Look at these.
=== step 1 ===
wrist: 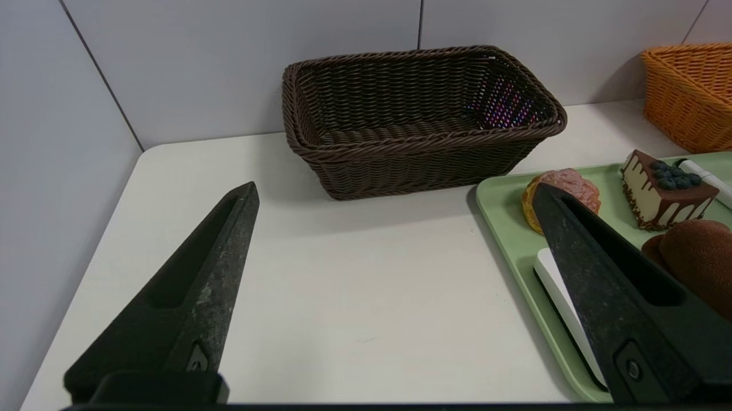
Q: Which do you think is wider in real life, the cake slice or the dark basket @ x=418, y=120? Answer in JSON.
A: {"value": "dark basket"}
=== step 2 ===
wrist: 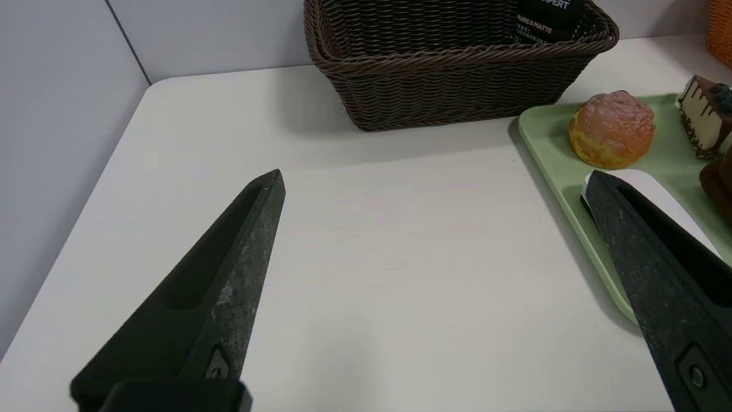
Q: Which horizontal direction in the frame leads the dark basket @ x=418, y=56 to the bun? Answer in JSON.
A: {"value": "right"}
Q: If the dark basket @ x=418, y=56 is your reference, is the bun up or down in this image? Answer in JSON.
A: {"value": "down"}
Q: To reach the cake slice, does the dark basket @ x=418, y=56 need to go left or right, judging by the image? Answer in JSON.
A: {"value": "right"}
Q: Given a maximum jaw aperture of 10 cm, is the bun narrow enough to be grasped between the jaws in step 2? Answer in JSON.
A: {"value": true}
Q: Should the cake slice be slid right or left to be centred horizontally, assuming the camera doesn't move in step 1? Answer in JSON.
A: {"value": "left"}
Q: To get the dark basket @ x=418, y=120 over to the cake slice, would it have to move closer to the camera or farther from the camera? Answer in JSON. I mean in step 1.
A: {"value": "closer"}
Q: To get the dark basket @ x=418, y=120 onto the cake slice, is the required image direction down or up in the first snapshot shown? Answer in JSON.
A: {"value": "down"}
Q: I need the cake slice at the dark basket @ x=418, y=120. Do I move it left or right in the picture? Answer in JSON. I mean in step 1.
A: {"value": "left"}
